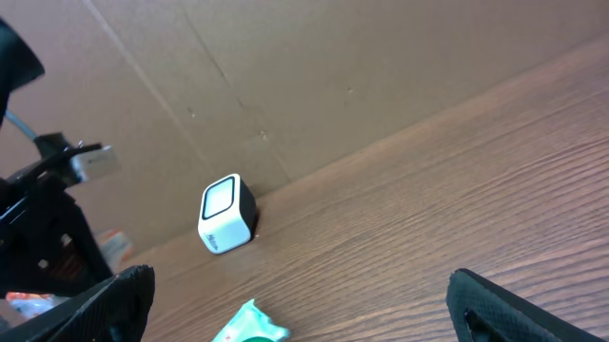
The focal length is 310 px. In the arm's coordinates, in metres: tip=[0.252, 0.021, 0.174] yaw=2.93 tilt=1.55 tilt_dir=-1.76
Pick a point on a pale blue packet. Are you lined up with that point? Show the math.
Pale blue packet: pixel (250, 327)
Going straight down, the gripper lands: below the picture
Offset right in the picture ≈ -0.151 m
Offset up in the picture ≈ 0.141 m
Picture right, in the arm's axes = (cos(yaw), sin(yaw)) = (cos(2.93), sin(2.93)) = (-0.978, 0.210)
Picture up, in the arm's axes = (-sin(yaw), cos(yaw)) = (-0.210, -0.978)
Move = offset right × picture right + offset up × picture up = -0.151 × (-0.978, 0.210) + 0.141 × (-0.210, -0.978) = (0.118, -0.170) m
Target = tip + move = (0.252, 0.021) + (0.118, -0.170) = (0.370, -0.149) m
Length of the move = √(0.118² + (-0.170)²) = 0.207 m
Lined up (within 0.02 m)? 0.207 ≥ 0.02, so no
